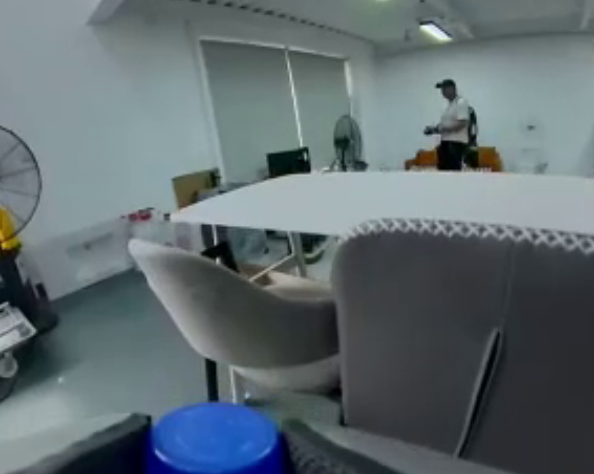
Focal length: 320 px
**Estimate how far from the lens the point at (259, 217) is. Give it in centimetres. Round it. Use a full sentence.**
In camera coordinates, the point at (259, 217) has a depth of 70cm.

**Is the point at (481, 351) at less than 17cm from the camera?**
Nope.

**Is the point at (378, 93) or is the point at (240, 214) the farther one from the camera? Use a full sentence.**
Out of the point at (378, 93) and the point at (240, 214), the one further from the camera is the point at (378, 93).

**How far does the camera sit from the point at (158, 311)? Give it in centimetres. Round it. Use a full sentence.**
The camera sees the point at (158, 311) at a depth of 186cm.

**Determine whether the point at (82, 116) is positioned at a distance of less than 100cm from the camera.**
Nope.

